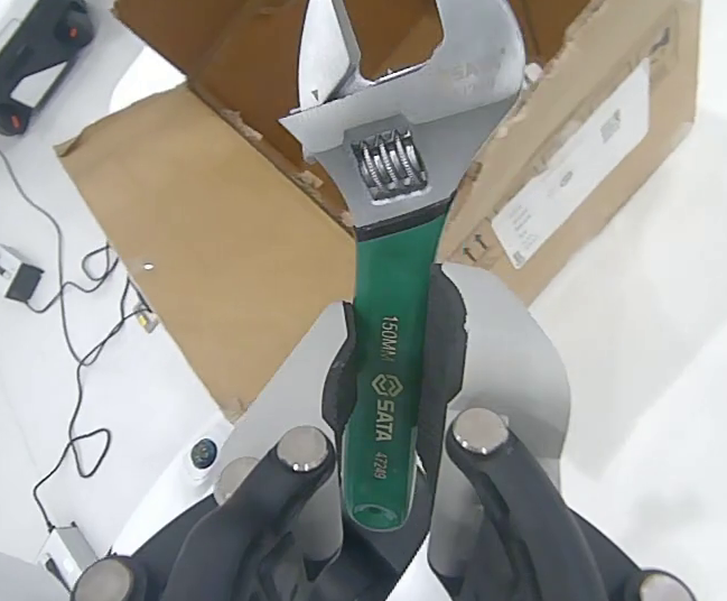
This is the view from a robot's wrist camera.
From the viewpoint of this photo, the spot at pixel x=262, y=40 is 18.6 in away.
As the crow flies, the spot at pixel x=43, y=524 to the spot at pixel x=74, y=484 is 6.0 in.
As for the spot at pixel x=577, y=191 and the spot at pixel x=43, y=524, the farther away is the spot at pixel x=43, y=524.
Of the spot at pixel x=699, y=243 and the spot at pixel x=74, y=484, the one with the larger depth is the spot at pixel x=74, y=484.
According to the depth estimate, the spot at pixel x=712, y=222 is 14.9 in from the camera.
